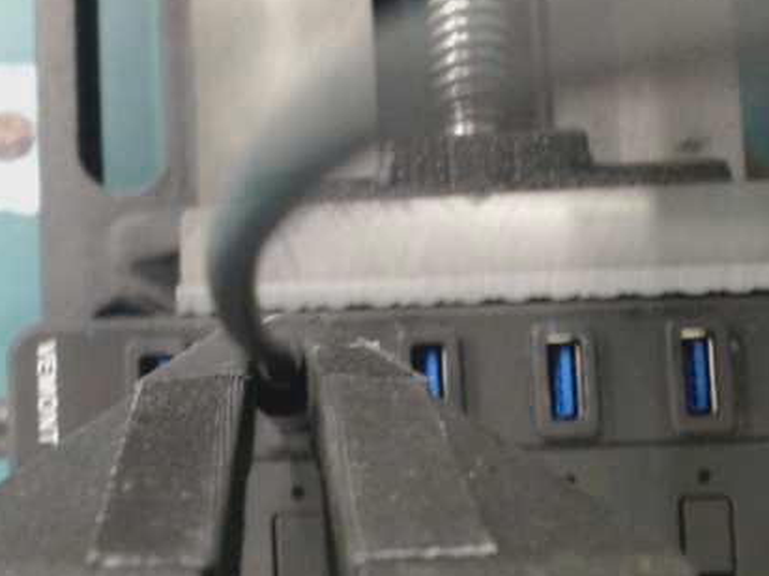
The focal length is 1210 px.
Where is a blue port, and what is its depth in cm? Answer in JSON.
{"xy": [562, 352], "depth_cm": 18.8}
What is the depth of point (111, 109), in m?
0.250
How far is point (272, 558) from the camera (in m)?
0.185
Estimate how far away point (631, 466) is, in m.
0.186
